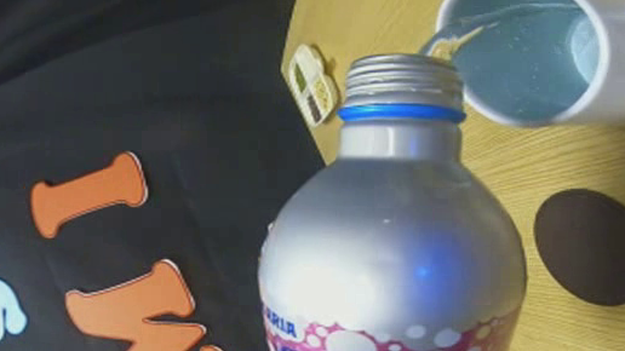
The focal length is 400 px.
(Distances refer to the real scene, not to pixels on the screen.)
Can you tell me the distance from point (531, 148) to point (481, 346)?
8.92 inches

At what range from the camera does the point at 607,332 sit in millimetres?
207

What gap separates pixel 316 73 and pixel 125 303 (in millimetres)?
643

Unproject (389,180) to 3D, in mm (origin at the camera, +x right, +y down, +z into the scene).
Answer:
(16, 1, 84)

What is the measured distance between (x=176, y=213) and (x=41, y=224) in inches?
12.52

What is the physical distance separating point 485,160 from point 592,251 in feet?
0.40

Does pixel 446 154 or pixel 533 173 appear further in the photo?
pixel 533 173

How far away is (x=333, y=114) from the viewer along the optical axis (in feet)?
1.83

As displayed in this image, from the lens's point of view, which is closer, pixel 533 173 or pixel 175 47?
pixel 533 173

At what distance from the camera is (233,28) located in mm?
819

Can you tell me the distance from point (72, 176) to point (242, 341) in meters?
0.56

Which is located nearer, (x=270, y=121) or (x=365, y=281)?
(x=365, y=281)

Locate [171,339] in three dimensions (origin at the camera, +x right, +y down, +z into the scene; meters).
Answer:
(-0.321, 0.387, 0.758)

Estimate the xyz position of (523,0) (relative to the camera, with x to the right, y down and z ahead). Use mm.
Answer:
(89, -100, 147)

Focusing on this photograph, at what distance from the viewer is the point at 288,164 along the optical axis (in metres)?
0.83

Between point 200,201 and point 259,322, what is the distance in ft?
1.07

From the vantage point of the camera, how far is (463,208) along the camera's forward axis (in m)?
0.08

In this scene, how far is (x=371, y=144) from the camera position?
9.2 centimetres

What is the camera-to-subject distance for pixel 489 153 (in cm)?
29.8

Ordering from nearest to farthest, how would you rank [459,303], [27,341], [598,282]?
[459,303] → [598,282] → [27,341]

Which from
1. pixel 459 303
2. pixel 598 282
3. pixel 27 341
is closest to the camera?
pixel 459 303

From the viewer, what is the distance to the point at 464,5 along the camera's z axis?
14.9 centimetres

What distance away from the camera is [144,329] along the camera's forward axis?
2.449 ft
